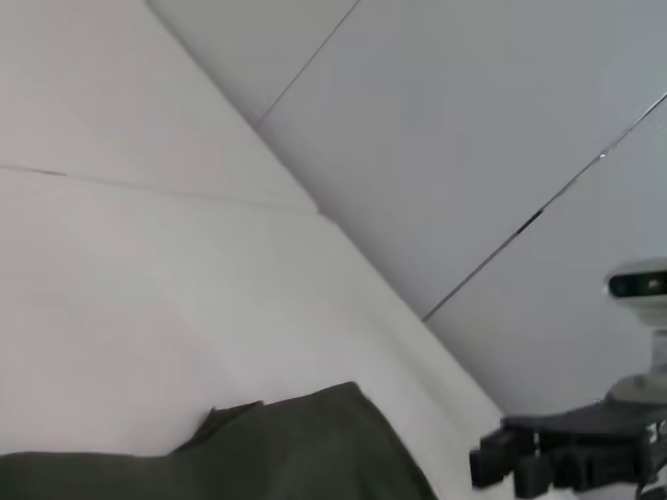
how far away is point (479, 401) from point (615, 372)
I need it in centimeters. Digits only.
19.0
how far away is point (591, 399) from point (89, 368)
I need it in centimeters. Digits only.
68.1
how far away is point (187, 251) from point (527, 81)
I need it in centimeters. Digits only.
54.2
How much further from the lens than point (187, 251) is point (527, 81) (centimeters)? Digits only.
31.6
Tell me whether point (479, 401) is closer to the camera than point (89, 368). Reply YES or NO.
NO
